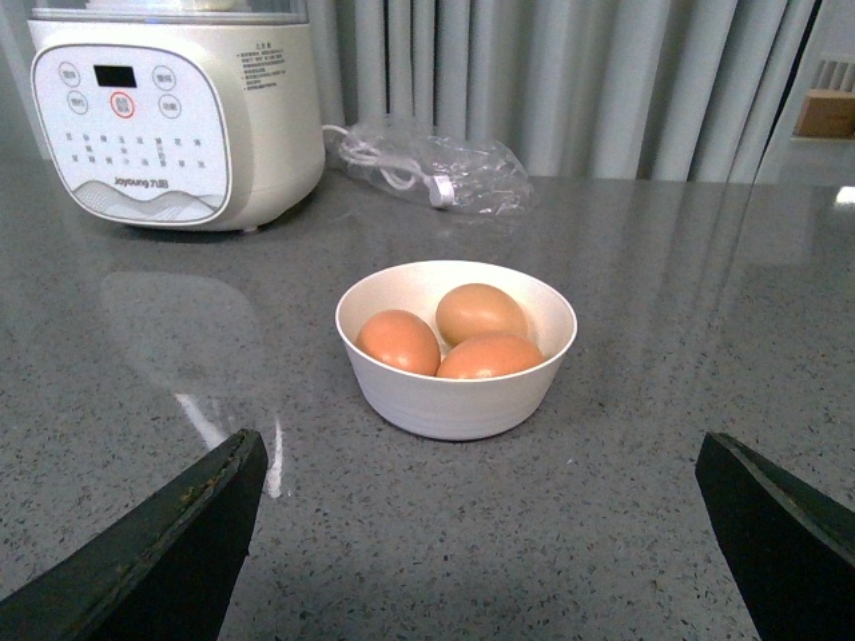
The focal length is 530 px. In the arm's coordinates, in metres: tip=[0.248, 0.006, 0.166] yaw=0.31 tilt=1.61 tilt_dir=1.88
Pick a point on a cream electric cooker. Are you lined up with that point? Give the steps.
Cream electric cooker: pixel (175, 122)
Where the gripper would land if lowered straight down: below the image
Gap right in the image ≈ -0.197 m
Gap up in the image ≈ 0.338 m
Image right, in the arm's axes = (cos(yaw), sin(yaw)) = (cos(0.31), sin(0.31)) = (0.952, 0.305)
Image up, in the arm's axes = (-sin(yaw), cos(yaw)) = (-0.305, 0.952)
Move = gap right × image right + gap up × image up = -0.197 × (0.952, 0.305) + 0.338 × (-0.305, 0.952) = (-0.291, 0.262) m
Goal = tip + move = (0.248, 0.006) + (-0.291, 0.262) = (-0.043, 0.268) m
Distance to move = √((-0.291)² + 0.262²) = 0.392 m
Lined up (within 0.02 m)? 0.392 ≥ 0.02, so no
